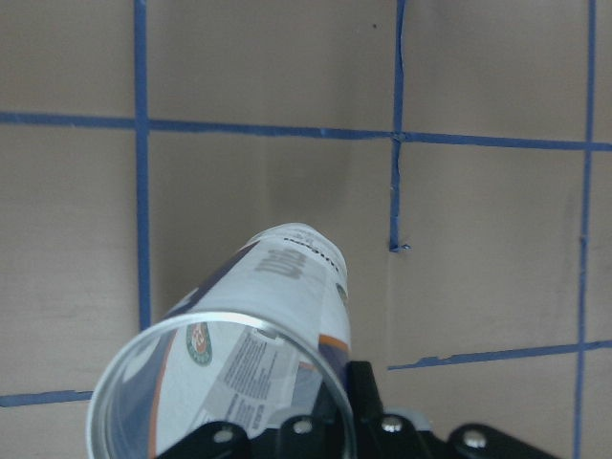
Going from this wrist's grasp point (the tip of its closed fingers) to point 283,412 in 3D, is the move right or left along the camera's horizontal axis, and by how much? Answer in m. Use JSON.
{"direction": "left", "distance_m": 0.023}

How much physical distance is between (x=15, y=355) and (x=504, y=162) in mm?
496

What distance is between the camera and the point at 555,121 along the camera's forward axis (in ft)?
1.504

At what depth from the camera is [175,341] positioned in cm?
18.0

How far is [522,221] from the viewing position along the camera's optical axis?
46.1cm

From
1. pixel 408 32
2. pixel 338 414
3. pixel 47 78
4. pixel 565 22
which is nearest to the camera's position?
pixel 338 414

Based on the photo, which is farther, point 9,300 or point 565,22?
point 565,22

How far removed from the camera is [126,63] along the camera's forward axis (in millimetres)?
384

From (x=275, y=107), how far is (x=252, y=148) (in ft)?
0.143

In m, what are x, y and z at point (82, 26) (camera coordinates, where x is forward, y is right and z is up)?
(0.376, -0.194, 0.173)

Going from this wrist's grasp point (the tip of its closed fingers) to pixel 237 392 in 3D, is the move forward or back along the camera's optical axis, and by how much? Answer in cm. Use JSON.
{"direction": "forward", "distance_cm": 2.6}

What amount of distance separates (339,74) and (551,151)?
23.7 cm

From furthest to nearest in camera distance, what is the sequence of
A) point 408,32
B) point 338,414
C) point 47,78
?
point 408,32 > point 47,78 > point 338,414

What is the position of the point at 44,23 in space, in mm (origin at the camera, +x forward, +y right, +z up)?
(370, -224, 173)

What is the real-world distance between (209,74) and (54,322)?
261 mm

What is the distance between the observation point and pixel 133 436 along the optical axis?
146 millimetres

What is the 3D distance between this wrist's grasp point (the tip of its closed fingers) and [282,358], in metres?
0.045

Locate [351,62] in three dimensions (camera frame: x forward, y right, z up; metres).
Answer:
(0.418, 0.039, 0.157)

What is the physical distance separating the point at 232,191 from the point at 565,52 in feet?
1.212

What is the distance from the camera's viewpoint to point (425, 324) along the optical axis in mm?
451

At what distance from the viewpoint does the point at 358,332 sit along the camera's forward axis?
439mm

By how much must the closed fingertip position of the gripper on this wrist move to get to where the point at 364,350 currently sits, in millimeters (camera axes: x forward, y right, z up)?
(282, 43, -63)

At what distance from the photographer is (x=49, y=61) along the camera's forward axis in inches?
14.70

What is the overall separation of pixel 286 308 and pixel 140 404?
6.1cm

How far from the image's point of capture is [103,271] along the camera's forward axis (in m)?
0.395

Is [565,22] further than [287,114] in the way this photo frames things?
Yes
